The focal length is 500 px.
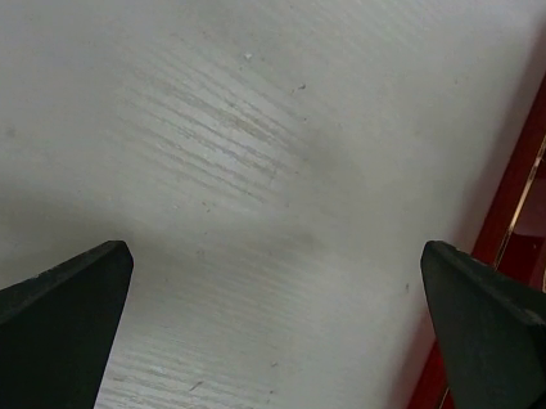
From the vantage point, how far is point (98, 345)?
0.13 meters

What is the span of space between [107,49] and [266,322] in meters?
0.10

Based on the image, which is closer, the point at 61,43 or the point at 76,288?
the point at 76,288

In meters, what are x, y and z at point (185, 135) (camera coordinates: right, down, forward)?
(-0.028, -0.022, 0.163)

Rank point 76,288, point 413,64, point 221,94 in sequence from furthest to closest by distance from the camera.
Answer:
point 413,64 > point 221,94 > point 76,288

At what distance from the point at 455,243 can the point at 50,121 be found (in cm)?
16.5

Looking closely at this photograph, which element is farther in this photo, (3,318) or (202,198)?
(202,198)

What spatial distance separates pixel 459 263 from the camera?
117 mm

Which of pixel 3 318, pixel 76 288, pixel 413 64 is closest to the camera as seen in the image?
pixel 3 318

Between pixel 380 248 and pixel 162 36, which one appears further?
pixel 380 248

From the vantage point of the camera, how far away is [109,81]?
152mm

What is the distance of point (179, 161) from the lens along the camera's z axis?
163 mm

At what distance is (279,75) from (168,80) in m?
0.04

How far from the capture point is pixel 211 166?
16.8 cm

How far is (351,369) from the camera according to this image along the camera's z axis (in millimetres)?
199

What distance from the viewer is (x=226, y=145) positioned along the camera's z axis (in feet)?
0.56

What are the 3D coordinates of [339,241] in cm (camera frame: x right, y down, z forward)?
(2.6, 1.4, 19.1)

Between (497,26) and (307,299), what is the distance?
144 mm

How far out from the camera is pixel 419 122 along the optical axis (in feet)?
0.66

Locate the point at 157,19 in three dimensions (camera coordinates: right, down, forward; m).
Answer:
(-0.036, -0.057, 0.156)

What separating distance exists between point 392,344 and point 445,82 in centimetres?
11.0

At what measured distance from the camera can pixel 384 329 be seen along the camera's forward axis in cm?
20.4

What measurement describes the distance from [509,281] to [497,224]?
114mm
